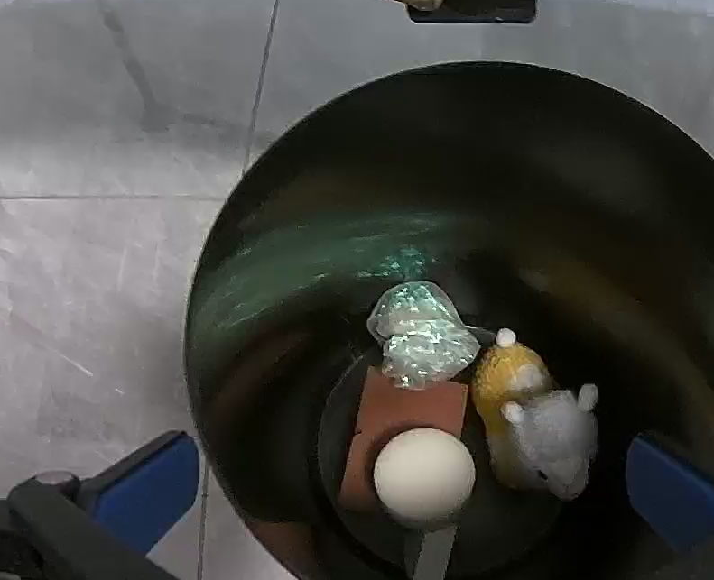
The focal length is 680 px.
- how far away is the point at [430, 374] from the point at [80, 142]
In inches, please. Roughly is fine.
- 16 inches.
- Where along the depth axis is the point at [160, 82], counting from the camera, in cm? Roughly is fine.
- 61 centimetres.
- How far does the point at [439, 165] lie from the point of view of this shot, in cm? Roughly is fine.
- 32 centimetres.
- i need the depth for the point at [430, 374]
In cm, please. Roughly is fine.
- 42 centimetres.
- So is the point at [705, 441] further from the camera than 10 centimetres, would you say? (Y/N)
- Y.
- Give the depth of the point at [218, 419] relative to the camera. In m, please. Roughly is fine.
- 0.23 metres.
